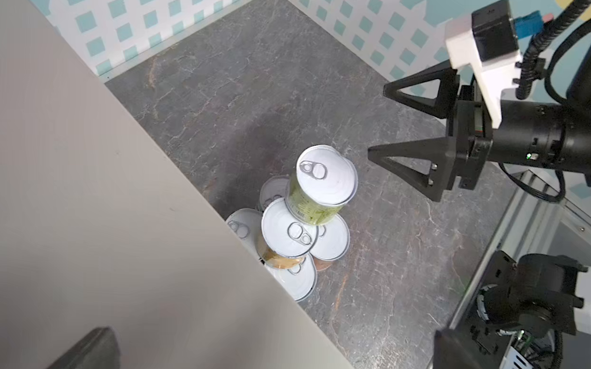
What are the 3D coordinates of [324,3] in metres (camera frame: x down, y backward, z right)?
(-0.423, -0.778, 0.070)

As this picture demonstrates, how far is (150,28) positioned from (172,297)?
64.6cm

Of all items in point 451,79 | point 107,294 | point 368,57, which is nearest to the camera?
point 107,294

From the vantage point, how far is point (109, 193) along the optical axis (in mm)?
149

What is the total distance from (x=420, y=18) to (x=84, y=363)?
74.8 centimetres

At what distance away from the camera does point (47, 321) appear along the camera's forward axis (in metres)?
0.124

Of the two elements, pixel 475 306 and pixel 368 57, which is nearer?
pixel 475 306

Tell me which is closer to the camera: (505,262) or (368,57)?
(505,262)

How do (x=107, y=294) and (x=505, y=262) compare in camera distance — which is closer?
(x=107, y=294)

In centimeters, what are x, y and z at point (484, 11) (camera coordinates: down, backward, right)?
(-12.8, -25.7, 14.8)

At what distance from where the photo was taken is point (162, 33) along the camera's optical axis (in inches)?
25.75

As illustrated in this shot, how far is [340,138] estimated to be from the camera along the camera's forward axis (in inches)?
25.18

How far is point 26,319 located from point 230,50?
0.639 metres

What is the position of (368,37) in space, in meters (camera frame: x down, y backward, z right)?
(-0.330, -0.761, 0.171)

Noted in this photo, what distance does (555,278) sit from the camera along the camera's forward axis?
0.440 meters

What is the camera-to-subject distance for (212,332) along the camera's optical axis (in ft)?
0.450

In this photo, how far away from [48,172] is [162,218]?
0.060m

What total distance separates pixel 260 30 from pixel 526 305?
677mm

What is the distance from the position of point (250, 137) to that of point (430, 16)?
0.426 meters

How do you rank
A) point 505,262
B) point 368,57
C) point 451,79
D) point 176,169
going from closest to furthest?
point 176,169 → point 451,79 → point 505,262 → point 368,57

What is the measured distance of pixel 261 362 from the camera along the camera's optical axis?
0.450ft

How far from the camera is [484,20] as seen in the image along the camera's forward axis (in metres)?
0.250

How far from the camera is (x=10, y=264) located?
12.8cm
